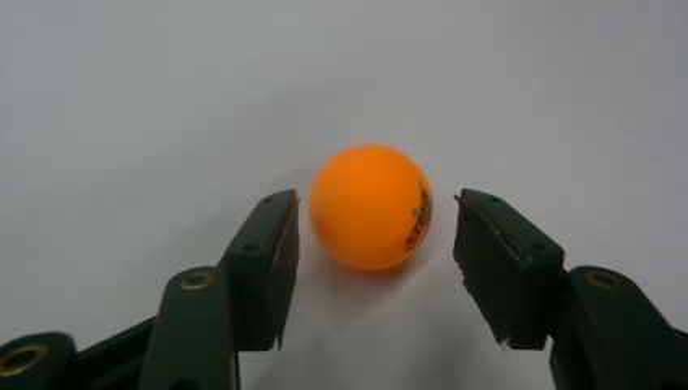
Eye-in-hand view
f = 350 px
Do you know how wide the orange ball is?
1.3 in
